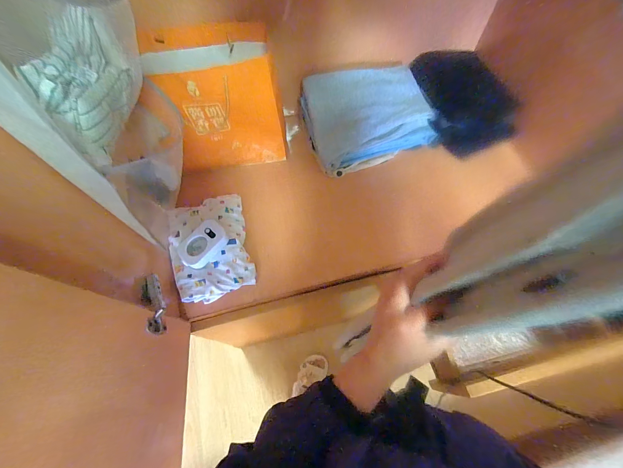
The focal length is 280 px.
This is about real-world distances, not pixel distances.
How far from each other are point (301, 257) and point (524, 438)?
0.794m

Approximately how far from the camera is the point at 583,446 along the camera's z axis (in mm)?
755

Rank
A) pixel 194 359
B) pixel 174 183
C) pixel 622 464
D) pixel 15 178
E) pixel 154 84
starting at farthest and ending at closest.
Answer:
pixel 194 359, pixel 622 464, pixel 174 183, pixel 154 84, pixel 15 178

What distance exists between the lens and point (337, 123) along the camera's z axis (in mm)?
698

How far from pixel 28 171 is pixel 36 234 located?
0.263ft

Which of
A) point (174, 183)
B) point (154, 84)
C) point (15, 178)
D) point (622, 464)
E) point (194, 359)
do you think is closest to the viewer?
point (15, 178)

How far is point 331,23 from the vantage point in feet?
2.336

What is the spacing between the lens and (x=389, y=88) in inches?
28.94

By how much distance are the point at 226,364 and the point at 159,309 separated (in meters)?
0.766

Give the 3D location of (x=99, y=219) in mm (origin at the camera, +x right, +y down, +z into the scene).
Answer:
(-349, -24, 464)

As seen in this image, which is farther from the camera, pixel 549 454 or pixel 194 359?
pixel 194 359

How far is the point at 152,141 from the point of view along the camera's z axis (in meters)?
0.603

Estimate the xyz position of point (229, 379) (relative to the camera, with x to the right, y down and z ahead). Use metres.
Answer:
(-0.334, 0.591, 1.146)

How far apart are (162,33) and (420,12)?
0.632 metres

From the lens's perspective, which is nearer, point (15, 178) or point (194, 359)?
point (15, 178)

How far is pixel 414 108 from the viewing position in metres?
0.720

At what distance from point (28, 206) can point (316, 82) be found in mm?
623

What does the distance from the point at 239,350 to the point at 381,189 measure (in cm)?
90.4

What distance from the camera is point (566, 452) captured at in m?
0.752

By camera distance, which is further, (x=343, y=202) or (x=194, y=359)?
(x=194, y=359)

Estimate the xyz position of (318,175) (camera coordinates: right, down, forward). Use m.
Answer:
(0.019, -0.162, 0.785)

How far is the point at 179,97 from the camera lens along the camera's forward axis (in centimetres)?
59.7

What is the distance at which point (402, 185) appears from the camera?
2.439 ft
